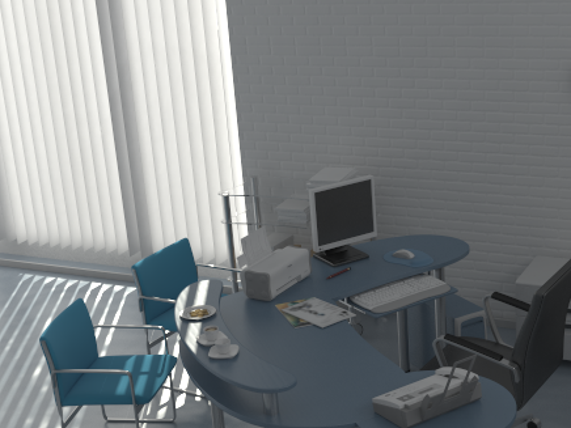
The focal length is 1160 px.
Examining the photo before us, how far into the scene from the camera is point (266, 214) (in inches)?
279

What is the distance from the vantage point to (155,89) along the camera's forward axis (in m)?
7.68

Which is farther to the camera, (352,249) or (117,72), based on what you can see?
(117,72)

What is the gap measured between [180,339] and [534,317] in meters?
1.56

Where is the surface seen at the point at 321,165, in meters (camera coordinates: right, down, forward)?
(0.22, -0.29, 7.11)

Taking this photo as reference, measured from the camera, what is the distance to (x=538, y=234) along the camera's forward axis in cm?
659

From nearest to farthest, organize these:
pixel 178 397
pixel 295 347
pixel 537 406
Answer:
pixel 295 347 < pixel 537 406 < pixel 178 397

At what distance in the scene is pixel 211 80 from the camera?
289 inches

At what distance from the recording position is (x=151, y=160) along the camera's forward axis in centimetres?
788

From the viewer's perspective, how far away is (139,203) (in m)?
7.96

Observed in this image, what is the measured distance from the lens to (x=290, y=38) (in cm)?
694

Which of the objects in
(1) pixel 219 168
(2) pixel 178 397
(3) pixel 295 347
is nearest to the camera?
(3) pixel 295 347

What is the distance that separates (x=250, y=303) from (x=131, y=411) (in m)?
1.14

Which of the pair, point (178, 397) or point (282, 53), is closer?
point (178, 397)

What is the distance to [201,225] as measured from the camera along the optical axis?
7.74m

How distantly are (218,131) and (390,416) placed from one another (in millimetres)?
3523

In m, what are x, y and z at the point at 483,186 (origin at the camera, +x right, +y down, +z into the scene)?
(1.14, -0.16, 6.66)

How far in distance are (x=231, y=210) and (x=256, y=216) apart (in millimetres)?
643

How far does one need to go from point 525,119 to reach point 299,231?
166 cm

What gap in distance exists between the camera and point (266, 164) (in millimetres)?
7293

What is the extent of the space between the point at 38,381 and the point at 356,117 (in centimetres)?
241

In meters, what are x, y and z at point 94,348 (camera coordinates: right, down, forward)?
(-0.98, 0.69, 5.94)

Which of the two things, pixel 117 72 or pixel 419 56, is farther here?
pixel 117 72
